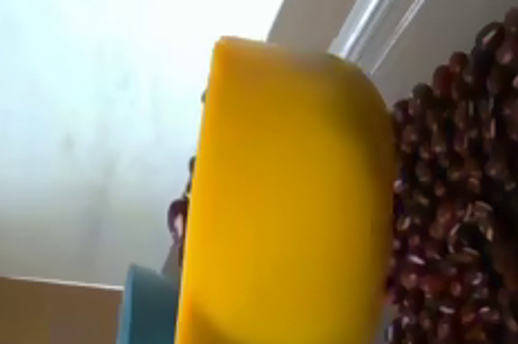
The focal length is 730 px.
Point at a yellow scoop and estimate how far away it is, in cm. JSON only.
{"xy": [289, 215], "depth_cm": 10.2}
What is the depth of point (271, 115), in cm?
10.6
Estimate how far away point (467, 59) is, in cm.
18.5
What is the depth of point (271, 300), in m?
0.10
